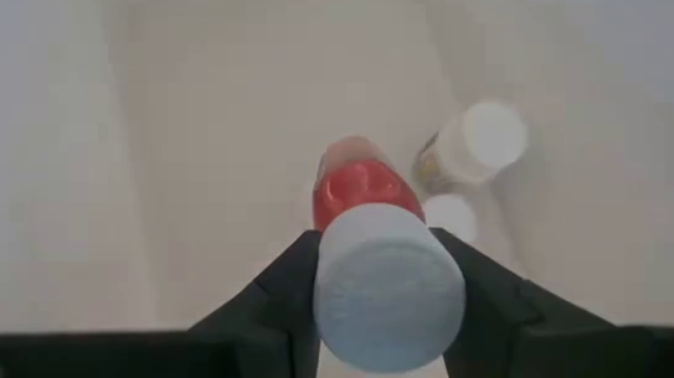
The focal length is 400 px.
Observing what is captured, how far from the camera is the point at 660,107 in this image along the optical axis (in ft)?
1.239

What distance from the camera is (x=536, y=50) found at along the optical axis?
1.225 ft

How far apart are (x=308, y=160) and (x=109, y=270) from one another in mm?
173

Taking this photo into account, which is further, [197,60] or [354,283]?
[197,60]

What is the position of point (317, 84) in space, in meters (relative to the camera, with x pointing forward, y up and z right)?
(0.342, 0.089, -0.017)

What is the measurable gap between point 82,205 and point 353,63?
0.247 meters

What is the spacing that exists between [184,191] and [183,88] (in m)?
0.087

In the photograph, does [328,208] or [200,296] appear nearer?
[328,208]

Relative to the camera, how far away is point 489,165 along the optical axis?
25.2 cm

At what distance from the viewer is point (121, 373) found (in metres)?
0.034

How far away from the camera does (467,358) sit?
78 millimetres

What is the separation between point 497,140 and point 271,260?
0.183 metres

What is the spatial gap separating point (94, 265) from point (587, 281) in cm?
39.2

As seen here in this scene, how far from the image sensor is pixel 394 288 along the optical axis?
76 mm

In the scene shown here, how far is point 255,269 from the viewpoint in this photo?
1.006 feet

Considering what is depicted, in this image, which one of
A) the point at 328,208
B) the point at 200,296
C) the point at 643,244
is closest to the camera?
the point at 328,208

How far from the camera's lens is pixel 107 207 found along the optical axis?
30.3 cm

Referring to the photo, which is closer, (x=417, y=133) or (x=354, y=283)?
(x=354, y=283)

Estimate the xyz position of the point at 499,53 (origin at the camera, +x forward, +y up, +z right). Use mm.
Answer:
(366, 123, 148)

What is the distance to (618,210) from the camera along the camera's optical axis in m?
0.352

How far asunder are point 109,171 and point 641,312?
1.464ft

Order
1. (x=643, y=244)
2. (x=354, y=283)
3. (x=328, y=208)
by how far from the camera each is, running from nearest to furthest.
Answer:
(x=354, y=283) → (x=328, y=208) → (x=643, y=244)

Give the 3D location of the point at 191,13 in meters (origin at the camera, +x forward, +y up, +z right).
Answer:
(0.341, 0.153, -0.126)
